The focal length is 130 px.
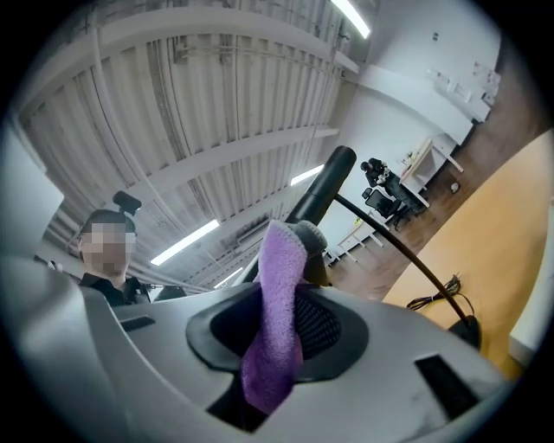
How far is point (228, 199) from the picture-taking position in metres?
2.54

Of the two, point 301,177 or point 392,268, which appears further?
point 301,177

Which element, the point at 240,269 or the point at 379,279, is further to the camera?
the point at 240,269

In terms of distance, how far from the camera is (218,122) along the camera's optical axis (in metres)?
1.41

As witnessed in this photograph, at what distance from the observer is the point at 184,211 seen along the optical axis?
1978mm

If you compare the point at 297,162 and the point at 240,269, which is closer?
the point at 297,162

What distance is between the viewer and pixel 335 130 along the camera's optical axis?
280.5cm

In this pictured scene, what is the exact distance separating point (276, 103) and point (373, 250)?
3883 millimetres

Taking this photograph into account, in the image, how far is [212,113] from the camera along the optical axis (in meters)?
1.27

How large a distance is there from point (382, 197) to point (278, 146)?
8.966 ft

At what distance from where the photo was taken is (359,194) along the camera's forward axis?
3502 mm

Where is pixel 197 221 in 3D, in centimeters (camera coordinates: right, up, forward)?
(-156.6, -5.9, 232.9)

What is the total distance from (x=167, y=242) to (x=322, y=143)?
14.918ft

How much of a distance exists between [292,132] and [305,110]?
63.9 centimetres

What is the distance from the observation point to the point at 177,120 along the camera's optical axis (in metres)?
1.04

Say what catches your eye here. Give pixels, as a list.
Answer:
- cloth [278, 320]

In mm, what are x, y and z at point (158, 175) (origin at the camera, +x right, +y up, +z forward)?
(-1492, 541, 1256)

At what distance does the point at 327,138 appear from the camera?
3.27m
